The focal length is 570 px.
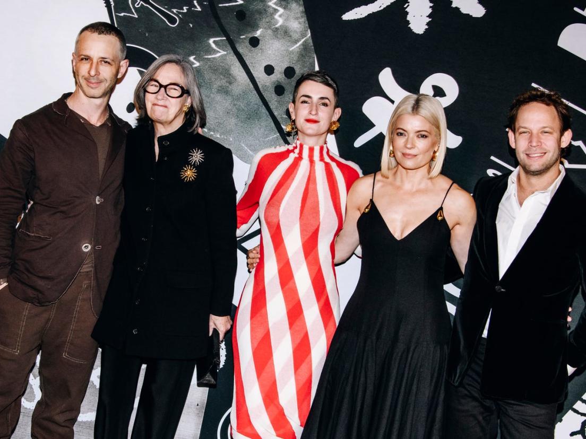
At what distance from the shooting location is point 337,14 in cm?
337

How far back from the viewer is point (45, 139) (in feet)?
8.78

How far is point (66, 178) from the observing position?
2654mm

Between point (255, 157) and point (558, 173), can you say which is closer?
point (558, 173)

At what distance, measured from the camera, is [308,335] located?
2790 mm

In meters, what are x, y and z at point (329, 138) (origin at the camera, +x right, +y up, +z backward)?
(0.22, 0.48, -3.36)

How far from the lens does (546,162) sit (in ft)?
8.12

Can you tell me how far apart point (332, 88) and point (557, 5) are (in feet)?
4.71

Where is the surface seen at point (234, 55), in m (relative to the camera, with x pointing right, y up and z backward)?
(-0.35, 0.98, -3.41)

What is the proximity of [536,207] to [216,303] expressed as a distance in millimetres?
1493

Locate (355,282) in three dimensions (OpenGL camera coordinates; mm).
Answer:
(373, -372, -3370)

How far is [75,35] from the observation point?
11.3 ft

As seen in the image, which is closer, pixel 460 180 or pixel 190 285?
pixel 190 285

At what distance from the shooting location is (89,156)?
2691mm

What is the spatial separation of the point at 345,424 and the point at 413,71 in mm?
1994

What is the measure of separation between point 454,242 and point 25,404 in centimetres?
264

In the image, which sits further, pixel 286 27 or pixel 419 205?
pixel 286 27

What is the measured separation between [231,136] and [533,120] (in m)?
1.69

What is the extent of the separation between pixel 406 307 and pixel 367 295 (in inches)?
7.5

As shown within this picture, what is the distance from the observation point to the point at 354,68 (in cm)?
335

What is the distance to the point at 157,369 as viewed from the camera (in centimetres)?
257
